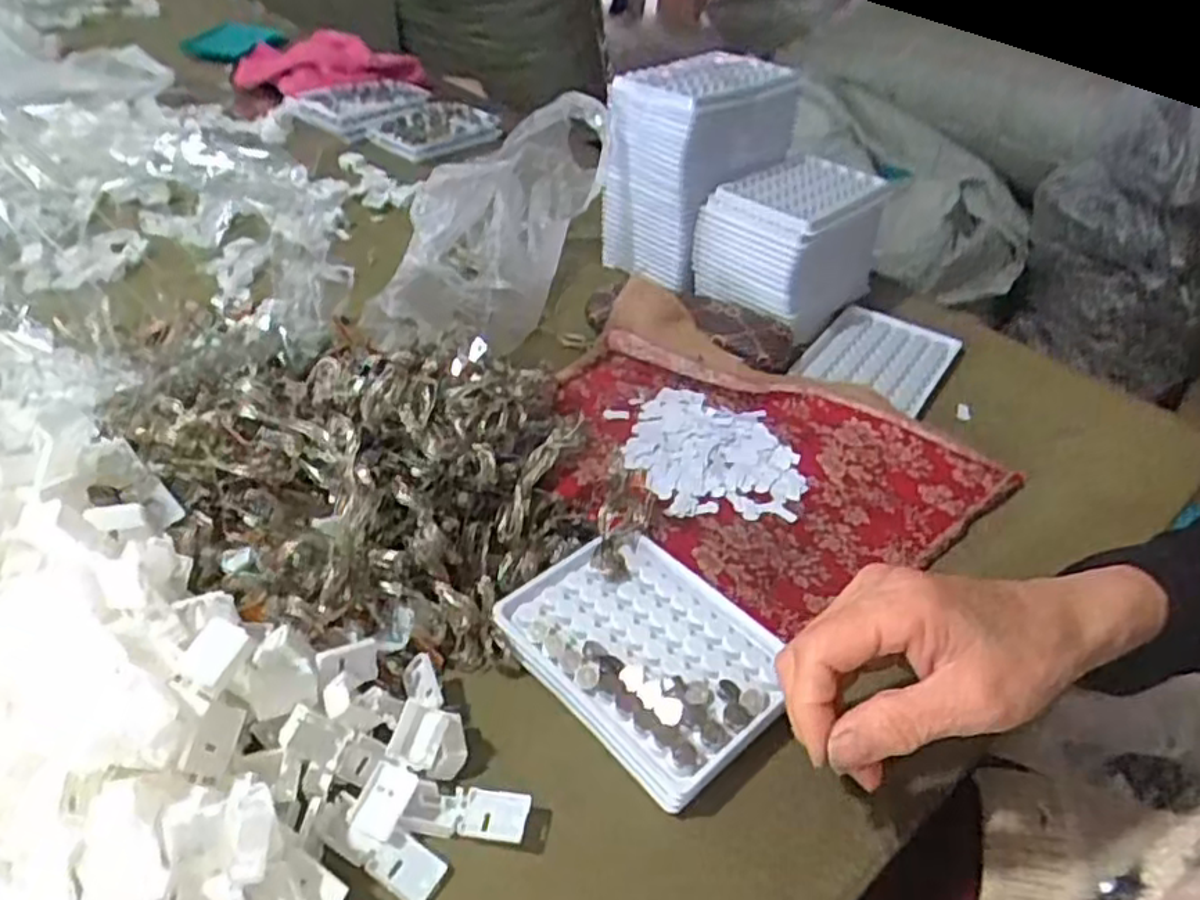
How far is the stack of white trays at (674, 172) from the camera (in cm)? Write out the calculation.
Edge pixels: (684, 59), (684, 291)
True span ≈ 19.6 cm
Apparent span = 291 − 59 = 232 px
Focal length ≈ 820 px
Distance from the camera = focal length × true span / apparent span = 820 × 19.6 / 232 = 69.3 cm
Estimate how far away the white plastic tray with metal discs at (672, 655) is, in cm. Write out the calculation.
Edge pixels: (557, 561), (742, 751)
True span ≈ 12.9 cm
Apparent span = √((742 − 557)² + (751 − 561)²) = 265 px
Distance from the camera = focal length × true span / apparent span = 820 × 12.9 / 265 = 39.9 cm
